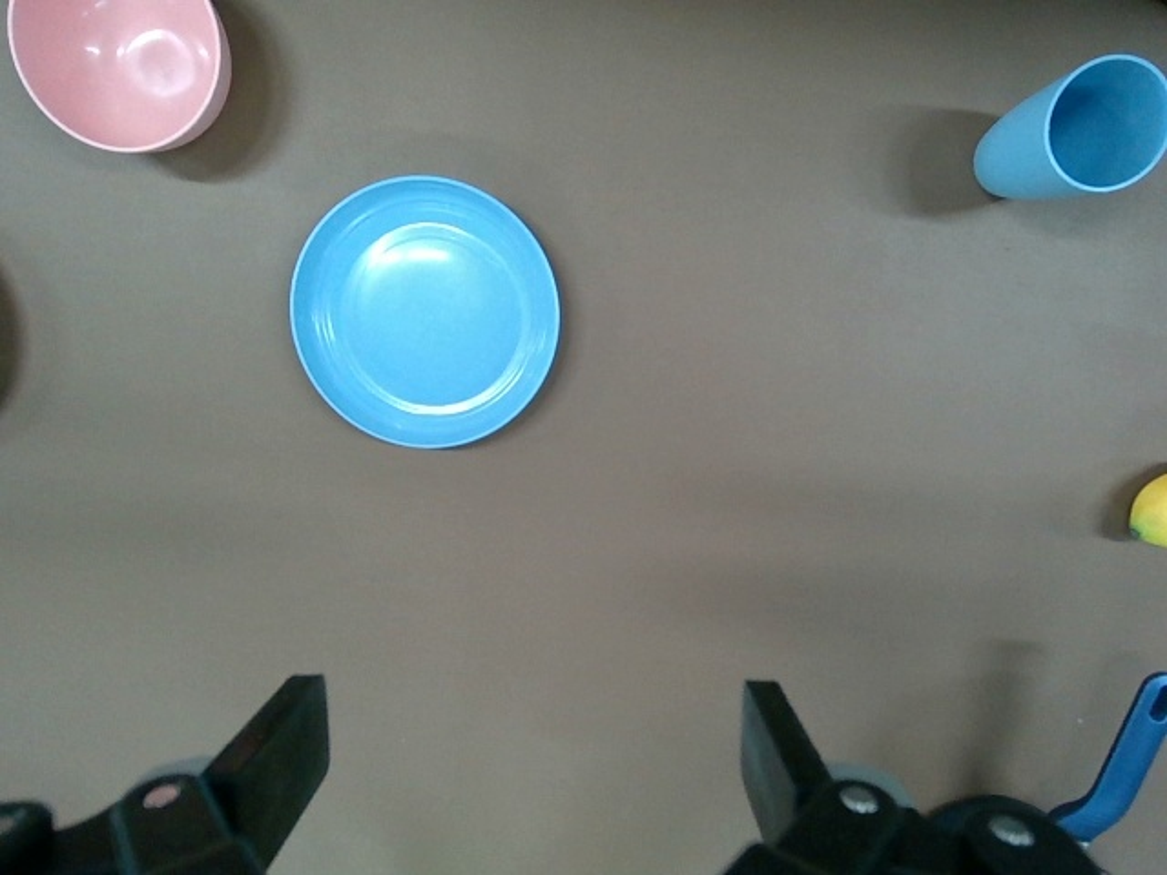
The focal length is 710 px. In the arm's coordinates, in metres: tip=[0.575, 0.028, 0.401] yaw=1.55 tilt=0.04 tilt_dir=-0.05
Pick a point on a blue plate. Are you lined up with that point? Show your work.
Blue plate: pixel (425, 308)
Spot straight below the gripper: (570, 436)
Error right in the image ≈ -0.108 m
Error up in the image ≈ 0.100 m
Image right, in the arm's axes = (cos(yaw), sin(yaw)) = (cos(1.55), sin(1.55)) = (0.021, 1.000)
Image up, in the arm's axes = (-sin(yaw), cos(yaw)) = (-1.000, 0.021)
Move = error right · image right + error up · image up = -0.108 · (0.021, 1.000) + 0.100 · (-1.000, 0.021) = (-0.102, -0.106) m
Goal = tip + move = (0.575, 0.028) + (-0.102, -0.106) = (0.473, -0.078) m
Length of the move = √((-0.102)² + (-0.106)²) = 0.147 m
Lined up (within 0.02 m)? 0.147 ≥ 0.02, so no
